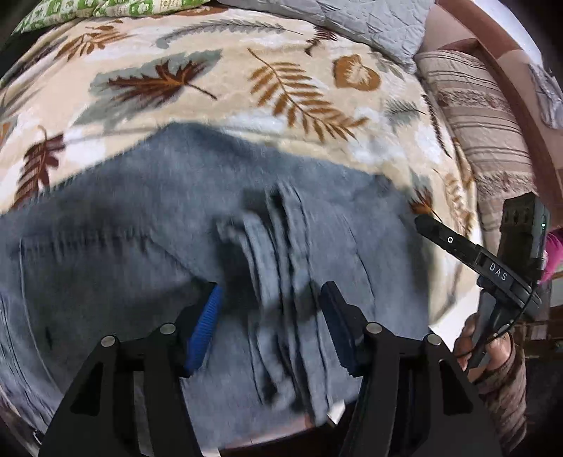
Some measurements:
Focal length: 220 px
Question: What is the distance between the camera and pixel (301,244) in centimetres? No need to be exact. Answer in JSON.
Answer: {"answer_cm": 12}

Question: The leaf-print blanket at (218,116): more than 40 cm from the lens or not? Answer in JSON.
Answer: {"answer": false}

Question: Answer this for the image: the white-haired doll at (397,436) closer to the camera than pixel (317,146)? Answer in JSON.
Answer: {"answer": null}

